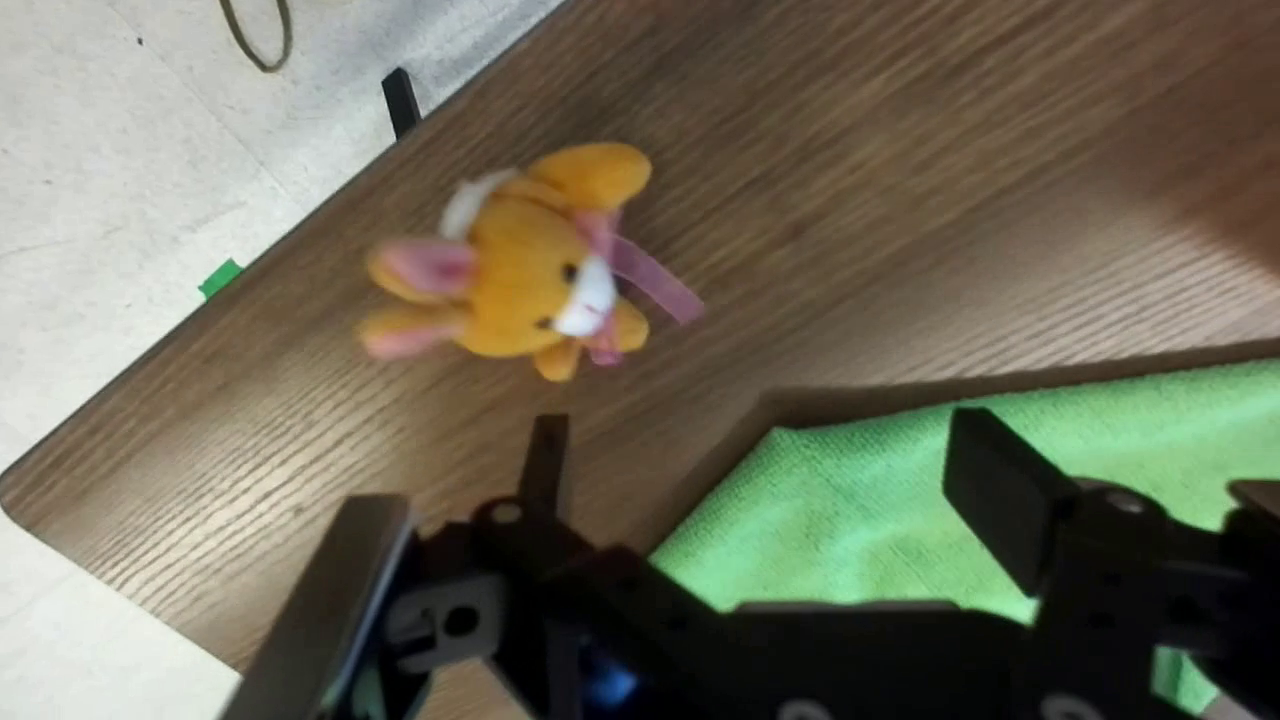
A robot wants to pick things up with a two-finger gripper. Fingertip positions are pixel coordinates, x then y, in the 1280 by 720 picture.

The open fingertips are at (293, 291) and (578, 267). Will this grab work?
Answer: No

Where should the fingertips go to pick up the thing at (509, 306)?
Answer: [[365, 210], [661, 331]]

